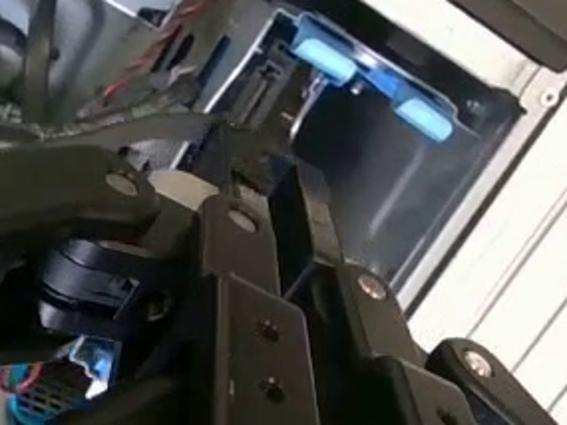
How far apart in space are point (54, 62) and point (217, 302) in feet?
0.846

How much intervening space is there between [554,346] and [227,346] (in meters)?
0.406

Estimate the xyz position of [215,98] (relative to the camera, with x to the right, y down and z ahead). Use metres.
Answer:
(-0.018, -0.030, 0.206)

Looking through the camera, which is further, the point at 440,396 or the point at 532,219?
the point at 532,219

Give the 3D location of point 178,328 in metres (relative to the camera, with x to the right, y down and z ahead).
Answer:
(-0.013, 0.014, 0.096)

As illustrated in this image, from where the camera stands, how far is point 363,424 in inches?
3.97

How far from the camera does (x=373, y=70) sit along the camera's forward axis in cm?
22.2

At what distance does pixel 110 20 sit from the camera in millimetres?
323

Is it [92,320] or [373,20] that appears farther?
[373,20]

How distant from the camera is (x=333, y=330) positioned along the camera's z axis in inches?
4.63

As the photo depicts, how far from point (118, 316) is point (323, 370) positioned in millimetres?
31

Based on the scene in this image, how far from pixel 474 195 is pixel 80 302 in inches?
5.21

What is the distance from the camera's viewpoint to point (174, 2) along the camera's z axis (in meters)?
0.240

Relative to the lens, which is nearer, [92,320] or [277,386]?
[277,386]

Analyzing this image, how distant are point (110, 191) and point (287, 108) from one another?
0.105 meters

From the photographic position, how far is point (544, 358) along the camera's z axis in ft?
1.493

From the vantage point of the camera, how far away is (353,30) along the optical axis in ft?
0.659

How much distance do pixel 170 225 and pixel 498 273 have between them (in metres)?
0.338

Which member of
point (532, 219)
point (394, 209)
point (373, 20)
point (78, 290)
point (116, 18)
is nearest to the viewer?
point (78, 290)

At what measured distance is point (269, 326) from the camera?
0.094m

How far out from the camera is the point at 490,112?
0.212 meters

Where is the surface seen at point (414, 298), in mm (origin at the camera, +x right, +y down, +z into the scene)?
(36, 24, 219)

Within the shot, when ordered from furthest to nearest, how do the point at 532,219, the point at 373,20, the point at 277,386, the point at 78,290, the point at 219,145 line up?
1. the point at 532,219
2. the point at 373,20
3. the point at 219,145
4. the point at 78,290
5. the point at 277,386
